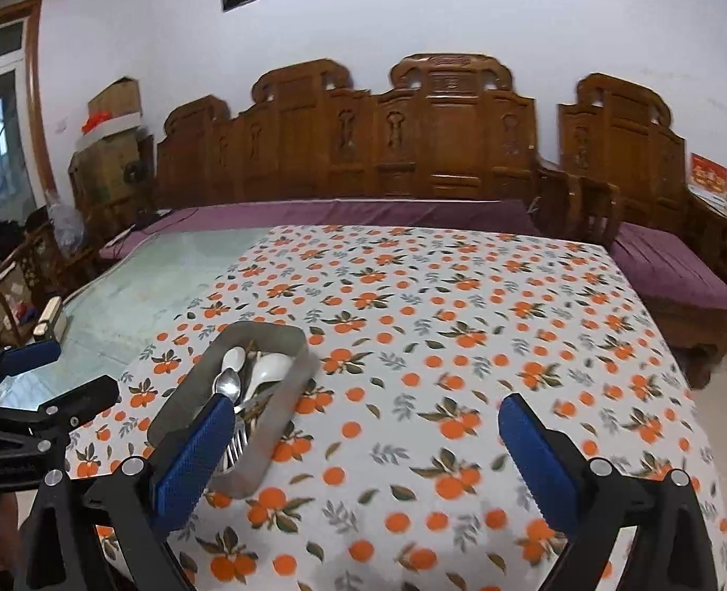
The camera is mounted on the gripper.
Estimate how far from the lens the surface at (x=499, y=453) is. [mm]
around 278 millimetres
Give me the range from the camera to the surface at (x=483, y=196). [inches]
around 49.1 inches
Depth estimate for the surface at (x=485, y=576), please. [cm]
around 17.6 centimetres
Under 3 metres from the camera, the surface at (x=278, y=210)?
yes
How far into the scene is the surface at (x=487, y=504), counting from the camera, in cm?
around 23.4 centimetres
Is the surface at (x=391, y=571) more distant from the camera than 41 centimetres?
no
